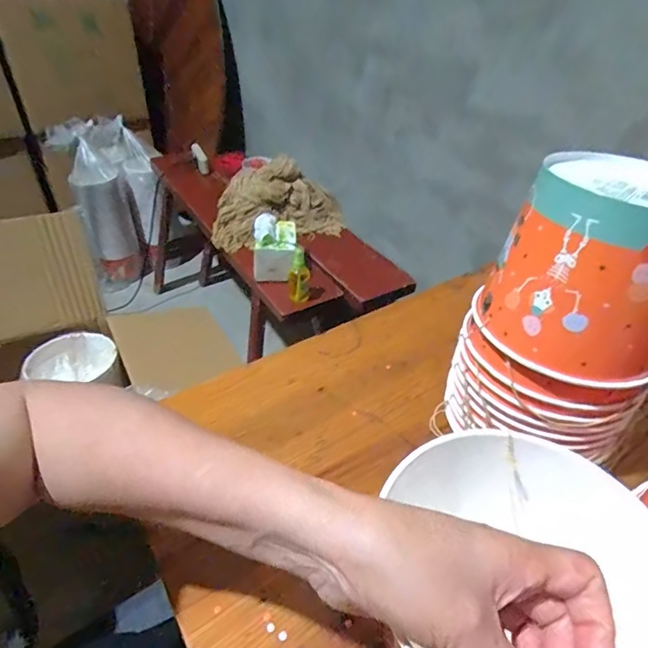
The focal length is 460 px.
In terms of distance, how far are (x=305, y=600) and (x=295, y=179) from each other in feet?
3.343

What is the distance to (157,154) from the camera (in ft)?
5.274

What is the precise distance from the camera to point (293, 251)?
95.8cm

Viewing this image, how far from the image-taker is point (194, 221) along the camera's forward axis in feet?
5.552

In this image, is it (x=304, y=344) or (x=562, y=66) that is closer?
(x=304, y=344)

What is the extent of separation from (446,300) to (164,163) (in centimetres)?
124.0

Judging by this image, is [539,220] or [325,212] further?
[325,212]

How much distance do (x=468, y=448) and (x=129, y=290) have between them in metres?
1.654

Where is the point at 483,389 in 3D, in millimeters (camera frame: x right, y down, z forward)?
(144, 59, 413)

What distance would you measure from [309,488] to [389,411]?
29.9 cm

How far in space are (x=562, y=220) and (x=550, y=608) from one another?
242 mm

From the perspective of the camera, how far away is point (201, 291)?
184.4 centimetres

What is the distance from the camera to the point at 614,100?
755 millimetres

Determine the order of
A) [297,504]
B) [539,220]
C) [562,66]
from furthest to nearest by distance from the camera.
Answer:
[562,66], [539,220], [297,504]

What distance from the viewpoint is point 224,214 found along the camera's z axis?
1.151m

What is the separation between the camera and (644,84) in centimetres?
71.1

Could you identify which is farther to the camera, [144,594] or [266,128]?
[266,128]

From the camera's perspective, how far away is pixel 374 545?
189 millimetres

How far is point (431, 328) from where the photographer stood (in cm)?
60.6

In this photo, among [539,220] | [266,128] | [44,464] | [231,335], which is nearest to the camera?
[44,464]

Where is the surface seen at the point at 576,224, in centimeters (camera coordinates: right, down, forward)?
(17.5, -6.9, 31.7)

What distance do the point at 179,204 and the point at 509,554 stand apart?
1.628 meters

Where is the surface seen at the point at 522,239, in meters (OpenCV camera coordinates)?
(0.156, -0.066, 0.358)
